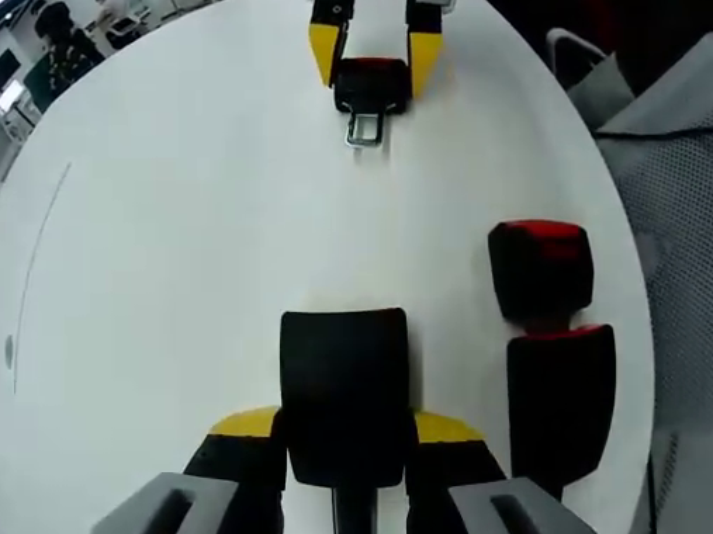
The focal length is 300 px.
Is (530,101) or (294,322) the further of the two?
(530,101)

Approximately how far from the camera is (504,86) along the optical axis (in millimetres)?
188

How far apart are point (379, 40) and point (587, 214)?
0.759 feet

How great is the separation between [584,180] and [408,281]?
0.485ft

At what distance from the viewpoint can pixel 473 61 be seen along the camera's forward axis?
0.20m

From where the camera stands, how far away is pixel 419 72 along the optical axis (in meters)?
0.16

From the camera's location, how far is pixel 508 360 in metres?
0.12

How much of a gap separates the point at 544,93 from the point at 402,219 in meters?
0.19

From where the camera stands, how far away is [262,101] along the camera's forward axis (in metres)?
0.20

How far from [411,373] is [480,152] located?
0.14m

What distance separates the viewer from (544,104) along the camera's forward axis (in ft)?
0.59

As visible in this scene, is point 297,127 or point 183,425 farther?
point 297,127

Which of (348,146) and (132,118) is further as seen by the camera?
(132,118)

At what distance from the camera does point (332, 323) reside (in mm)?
107

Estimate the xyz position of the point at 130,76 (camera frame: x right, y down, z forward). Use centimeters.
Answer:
(-33.8, -29.0, 28.1)

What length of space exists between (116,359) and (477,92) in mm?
319

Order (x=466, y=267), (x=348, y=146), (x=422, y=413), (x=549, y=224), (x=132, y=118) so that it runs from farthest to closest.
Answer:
(x=132, y=118)
(x=348, y=146)
(x=466, y=267)
(x=549, y=224)
(x=422, y=413)

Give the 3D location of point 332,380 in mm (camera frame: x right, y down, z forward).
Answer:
(-8, 41, 101)

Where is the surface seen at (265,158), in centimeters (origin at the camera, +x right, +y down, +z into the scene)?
(-5.9, -7.1, 17.8)

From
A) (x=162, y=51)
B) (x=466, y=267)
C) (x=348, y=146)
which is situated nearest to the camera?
(x=466, y=267)

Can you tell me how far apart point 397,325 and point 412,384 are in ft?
0.13

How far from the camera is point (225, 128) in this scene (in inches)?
7.63

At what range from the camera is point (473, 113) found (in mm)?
178
